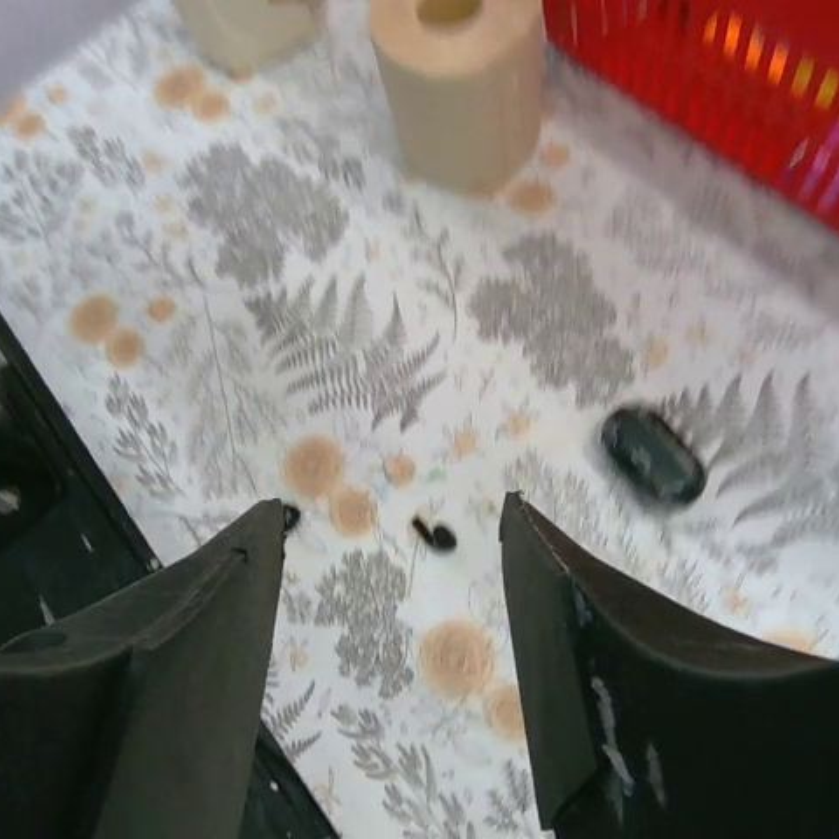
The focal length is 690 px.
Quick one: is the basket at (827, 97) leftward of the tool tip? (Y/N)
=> N
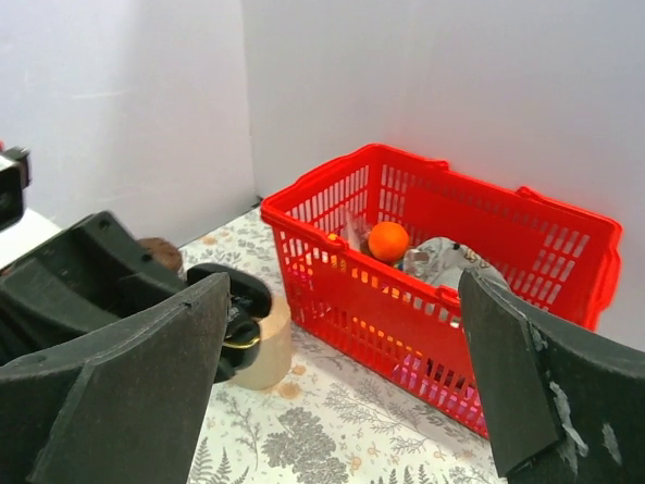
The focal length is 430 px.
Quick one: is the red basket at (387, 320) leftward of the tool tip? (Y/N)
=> N
